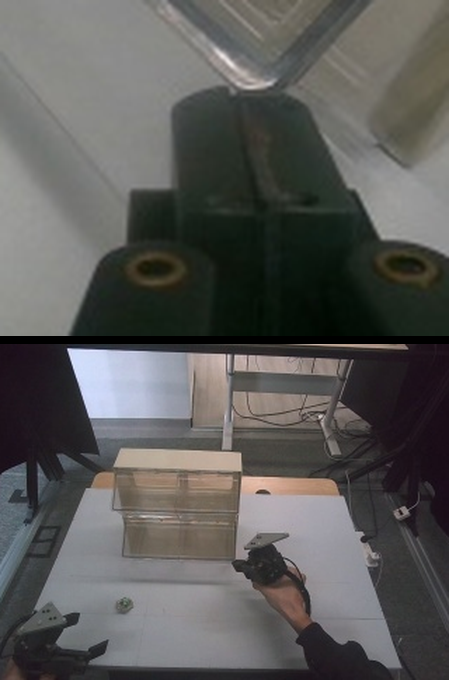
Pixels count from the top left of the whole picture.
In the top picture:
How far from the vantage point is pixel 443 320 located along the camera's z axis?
6.9cm

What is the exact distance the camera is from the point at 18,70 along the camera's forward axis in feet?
0.622

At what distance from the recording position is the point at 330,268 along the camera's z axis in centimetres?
8.5

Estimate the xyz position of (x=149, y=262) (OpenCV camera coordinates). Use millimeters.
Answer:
(-8, 10, 78)

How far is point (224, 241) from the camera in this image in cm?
8.4

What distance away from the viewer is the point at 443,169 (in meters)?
0.178

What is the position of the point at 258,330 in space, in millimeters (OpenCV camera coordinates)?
(4, 18, 85)

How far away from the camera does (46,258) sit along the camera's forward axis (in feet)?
0.554

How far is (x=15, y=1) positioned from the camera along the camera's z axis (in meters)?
0.199

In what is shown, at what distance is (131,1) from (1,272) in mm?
80

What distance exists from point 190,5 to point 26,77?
9.8cm

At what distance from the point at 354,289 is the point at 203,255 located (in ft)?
0.051

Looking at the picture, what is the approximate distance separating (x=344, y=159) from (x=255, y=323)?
99mm

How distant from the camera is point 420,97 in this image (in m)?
0.163

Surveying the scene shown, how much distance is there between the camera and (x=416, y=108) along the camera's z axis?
0.165 m

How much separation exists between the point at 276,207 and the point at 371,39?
0.324 ft

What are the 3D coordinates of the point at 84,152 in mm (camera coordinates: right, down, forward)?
(-34, -4, 180)
